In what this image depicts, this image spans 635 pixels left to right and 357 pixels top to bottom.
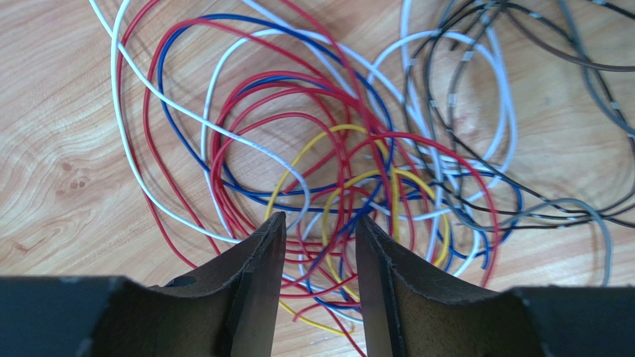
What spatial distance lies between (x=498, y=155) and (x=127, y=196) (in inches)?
7.29

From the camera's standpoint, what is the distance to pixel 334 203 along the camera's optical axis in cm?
15.6

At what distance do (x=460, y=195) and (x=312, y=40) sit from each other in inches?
3.58

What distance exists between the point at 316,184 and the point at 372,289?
68 mm

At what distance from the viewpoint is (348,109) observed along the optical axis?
5.31 inches

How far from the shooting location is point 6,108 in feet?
0.53

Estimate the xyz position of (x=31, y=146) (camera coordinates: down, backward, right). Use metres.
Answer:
(-0.019, -0.168, -0.154)

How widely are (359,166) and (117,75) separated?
0.382 ft

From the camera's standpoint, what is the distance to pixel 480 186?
0.467 feet

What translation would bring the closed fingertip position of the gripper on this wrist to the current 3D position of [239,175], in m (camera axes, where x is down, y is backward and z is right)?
(-0.022, -0.009, -0.040)

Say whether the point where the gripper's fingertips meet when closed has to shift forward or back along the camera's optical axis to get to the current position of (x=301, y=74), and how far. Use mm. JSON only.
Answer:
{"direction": "back", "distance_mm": 19}

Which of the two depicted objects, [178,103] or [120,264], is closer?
[178,103]

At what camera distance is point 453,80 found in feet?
0.42

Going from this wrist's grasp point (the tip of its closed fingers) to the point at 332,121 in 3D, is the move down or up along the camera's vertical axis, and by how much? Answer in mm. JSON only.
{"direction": "up", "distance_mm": 45}

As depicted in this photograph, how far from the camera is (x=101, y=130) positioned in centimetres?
15.9

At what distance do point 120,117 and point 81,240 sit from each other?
0.300 feet

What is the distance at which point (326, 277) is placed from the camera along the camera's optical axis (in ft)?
0.57

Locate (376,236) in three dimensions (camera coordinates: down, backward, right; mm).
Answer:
(19, -111, 19)

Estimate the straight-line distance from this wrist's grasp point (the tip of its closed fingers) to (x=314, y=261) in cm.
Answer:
2.5

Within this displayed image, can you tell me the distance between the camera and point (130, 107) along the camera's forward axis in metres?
0.15

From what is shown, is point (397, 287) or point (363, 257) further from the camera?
point (363, 257)

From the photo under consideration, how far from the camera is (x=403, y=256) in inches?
3.69

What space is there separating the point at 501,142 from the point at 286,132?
3.62 inches

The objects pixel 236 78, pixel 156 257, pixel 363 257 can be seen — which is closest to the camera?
pixel 363 257

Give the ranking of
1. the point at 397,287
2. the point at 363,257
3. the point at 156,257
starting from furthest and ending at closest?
the point at 156,257 > the point at 363,257 > the point at 397,287

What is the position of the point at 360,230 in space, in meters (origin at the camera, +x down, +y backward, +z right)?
(0.019, -0.125, 0.015)

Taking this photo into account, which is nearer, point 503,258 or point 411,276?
point 411,276
